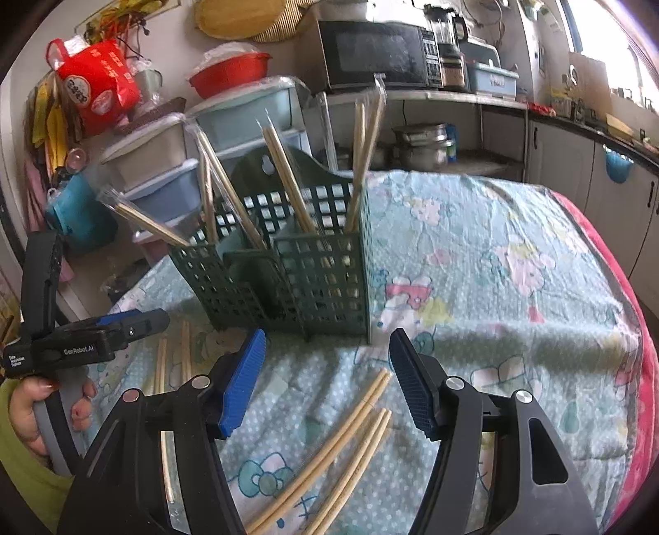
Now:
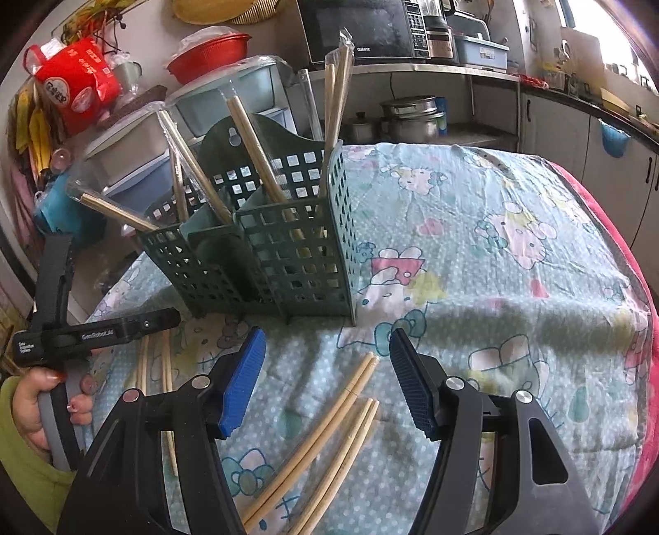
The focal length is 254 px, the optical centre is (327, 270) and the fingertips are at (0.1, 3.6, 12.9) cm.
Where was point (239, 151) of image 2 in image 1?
[271, 178]
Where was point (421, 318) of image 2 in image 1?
[430, 340]
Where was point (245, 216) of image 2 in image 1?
[281, 242]
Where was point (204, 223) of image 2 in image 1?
[237, 244]
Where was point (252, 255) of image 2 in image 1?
[284, 277]
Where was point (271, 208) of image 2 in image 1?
[306, 237]
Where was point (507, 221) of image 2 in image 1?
[510, 252]
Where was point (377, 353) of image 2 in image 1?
[390, 370]
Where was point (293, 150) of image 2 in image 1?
[322, 182]
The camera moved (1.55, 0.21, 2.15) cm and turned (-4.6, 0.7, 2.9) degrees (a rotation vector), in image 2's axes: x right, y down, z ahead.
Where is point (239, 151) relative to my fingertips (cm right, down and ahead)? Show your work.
In image 1: (271, 178)
Lens distortion: too large to triangulate
Estimated depth ≈ 18.6 cm
Right of the camera ≈ -7.3 cm
Down from the camera ≈ -10.0 cm
Offset = (right, down, depth) − fingertips = (-7.3, -10.0, 18.6) − (0.1, 3.6, 12.9) = (-7.4, -13.6, 5.7) cm
Would the fingertips close on that exact spot? no
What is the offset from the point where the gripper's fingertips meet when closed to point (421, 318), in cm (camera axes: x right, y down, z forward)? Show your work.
In image 1: (430, 340)
Lens distortion: small
Without the rotation = (430, 340) rotated by (4.6, -0.7, -2.9) degrees = (427, 313)
Shift in x = 427 − 421 = 6 px, too small to triangulate
Estimated depth ≈ 17.5 cm
Right of the camera ≈ 7.0 cm
Down from the camera ≈ 3.5 cm
Offset = (right, down, depth) − fingertips = (7.0, 3.5, 17.5) − (0.1, 3.6, 12.9) = (6.9, -0.1, 4.6) cm
Would the fingertips close on that exact spot? no
